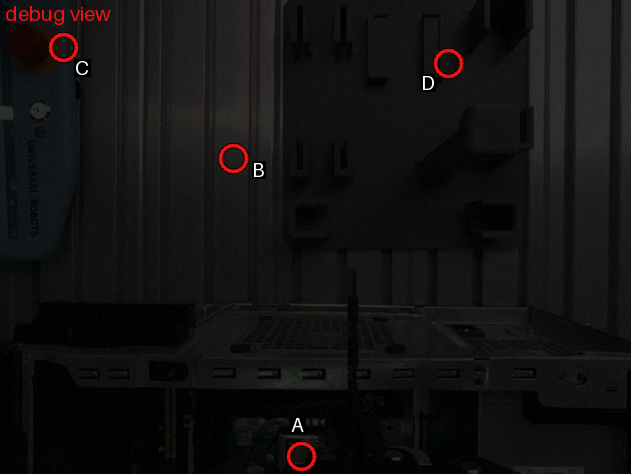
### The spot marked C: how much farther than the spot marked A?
24.3 centimetres.

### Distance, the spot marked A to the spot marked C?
38.2 centimetres.

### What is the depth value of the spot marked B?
38.5 centimetres.

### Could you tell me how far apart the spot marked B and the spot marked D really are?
20.3 centimetres.

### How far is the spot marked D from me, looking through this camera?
37.0 centimetres.

